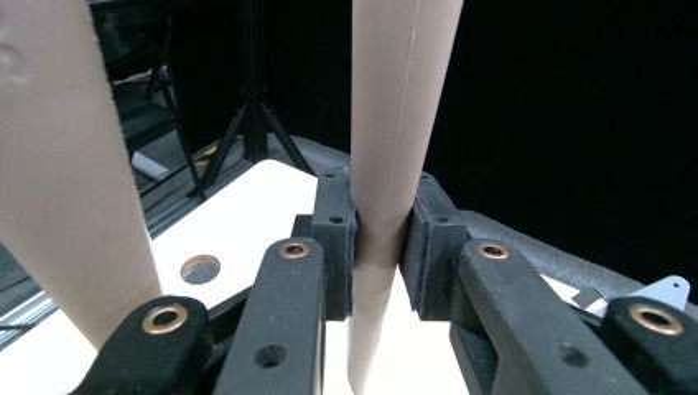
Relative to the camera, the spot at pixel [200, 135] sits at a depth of 152.3 centimeters.
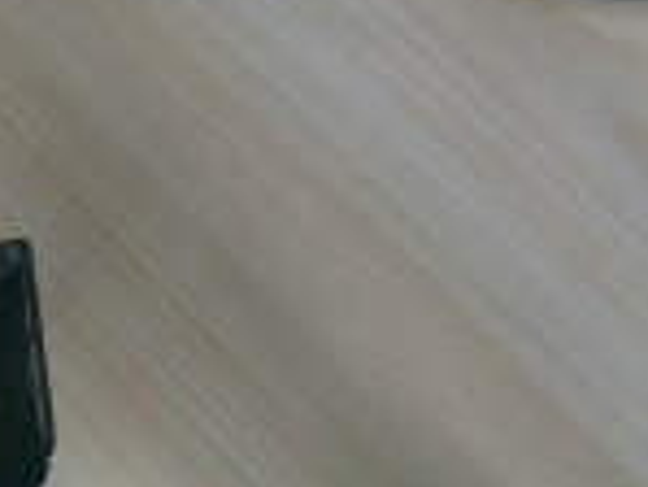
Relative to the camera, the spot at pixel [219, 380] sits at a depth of 18.2 centimeters.
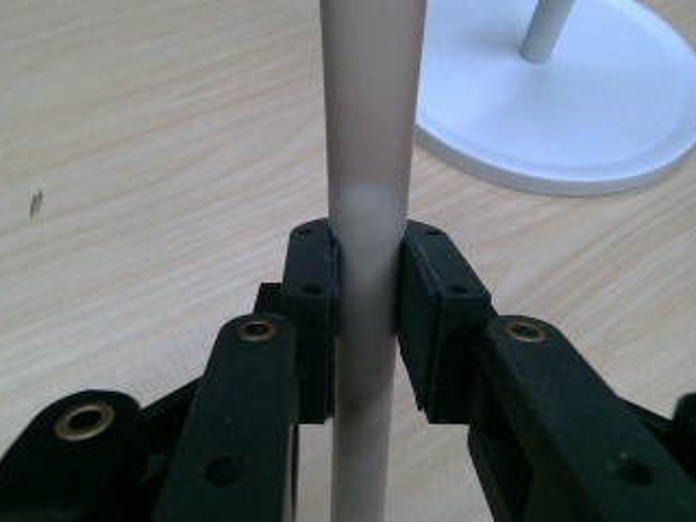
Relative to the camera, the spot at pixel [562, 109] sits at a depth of 27.7 centimeters.
